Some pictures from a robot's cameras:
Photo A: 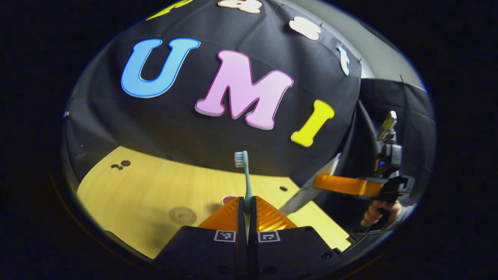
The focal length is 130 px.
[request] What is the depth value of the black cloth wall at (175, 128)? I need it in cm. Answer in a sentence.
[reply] It's about 45.5 cm away.
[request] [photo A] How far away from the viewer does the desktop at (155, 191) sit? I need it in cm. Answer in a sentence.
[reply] Its depth is about 32.8 cm.
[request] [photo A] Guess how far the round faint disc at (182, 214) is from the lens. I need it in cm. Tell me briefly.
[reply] 29.0 cm or so.
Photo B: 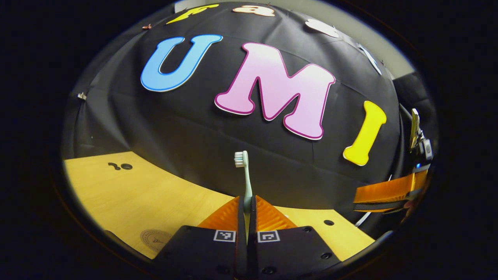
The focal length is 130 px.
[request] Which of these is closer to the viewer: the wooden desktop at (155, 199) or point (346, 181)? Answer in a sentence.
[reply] The wooden desktop at (155, 199) is nearer the lens.
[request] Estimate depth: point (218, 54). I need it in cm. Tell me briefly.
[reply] Depth: 31.4 cm.
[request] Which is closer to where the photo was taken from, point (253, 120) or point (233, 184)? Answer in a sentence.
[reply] Point (253, 120) is in front.
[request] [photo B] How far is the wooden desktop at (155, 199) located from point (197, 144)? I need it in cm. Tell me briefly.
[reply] Around 24.6 cm.
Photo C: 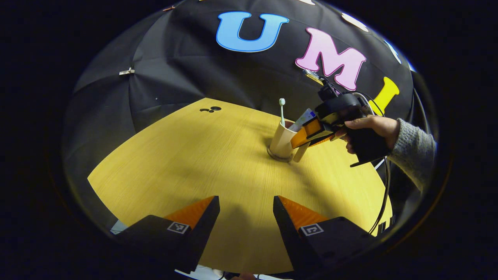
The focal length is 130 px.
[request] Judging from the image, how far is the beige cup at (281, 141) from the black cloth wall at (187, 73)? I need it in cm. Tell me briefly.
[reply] ~60.7 cm
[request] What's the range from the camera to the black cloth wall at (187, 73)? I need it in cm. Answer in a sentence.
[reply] It's 51.6 cm away.
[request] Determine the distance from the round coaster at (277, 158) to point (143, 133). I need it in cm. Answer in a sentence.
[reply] That's roughly 46.2 cm.
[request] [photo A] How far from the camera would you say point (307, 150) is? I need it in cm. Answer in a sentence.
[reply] It's roughly 66.8 cm from the lens.
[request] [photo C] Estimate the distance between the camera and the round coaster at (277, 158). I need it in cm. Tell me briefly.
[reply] Looks like 37.0 cm.
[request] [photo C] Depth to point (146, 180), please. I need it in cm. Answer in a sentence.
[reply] Point (146, 180) sits about 19.4 cm away.
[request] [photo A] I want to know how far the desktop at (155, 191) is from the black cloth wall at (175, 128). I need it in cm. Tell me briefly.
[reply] Approximately 29.8 cm.
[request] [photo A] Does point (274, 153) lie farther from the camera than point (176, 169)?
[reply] Yes
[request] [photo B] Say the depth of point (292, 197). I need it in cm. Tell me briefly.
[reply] 41.1 cm from the camera.
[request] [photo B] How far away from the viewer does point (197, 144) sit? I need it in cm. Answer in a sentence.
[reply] I'd estimate 38.8 cm.
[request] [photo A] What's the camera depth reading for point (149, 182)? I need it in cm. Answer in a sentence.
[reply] I'd say 35.2 cm.
